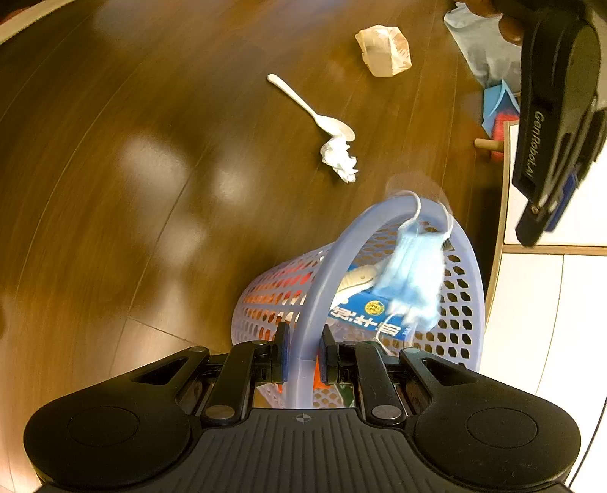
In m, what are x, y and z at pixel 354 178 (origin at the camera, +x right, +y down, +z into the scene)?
(0.073, -0.129, 0.418)

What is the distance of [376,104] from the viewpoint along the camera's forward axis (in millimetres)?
461

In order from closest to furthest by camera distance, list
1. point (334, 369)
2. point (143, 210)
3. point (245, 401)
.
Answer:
1. point (245, 401)
2. point (334, 369)
3. point (143, 210)

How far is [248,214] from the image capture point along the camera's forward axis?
33.7 centimetres

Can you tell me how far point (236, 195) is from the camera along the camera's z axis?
1.077 ft

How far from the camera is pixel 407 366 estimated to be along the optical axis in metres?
0.079

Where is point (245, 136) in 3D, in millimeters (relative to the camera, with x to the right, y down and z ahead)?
(-80, -161, 330)

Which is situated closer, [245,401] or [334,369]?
[245,401]

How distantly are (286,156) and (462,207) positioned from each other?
50.5 centimetres

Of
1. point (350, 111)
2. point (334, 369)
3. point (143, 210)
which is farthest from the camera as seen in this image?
point (350, 111)

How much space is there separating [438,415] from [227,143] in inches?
13.69

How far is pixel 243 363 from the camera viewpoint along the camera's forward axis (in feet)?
0.259

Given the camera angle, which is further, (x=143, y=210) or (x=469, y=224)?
(x=469, y=224)

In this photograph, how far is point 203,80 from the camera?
0.293 metres

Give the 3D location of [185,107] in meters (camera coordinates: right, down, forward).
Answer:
(-0.150, -0.190, 0.285)

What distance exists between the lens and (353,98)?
1.409 feet

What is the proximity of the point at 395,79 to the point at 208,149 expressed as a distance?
45.3 cm

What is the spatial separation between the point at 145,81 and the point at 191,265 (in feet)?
0.797

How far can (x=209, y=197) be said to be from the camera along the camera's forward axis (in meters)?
0.311

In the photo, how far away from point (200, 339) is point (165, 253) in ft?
0.353

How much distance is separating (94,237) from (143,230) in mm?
59

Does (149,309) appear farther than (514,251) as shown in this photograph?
No

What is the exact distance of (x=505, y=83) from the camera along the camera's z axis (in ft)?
2.293
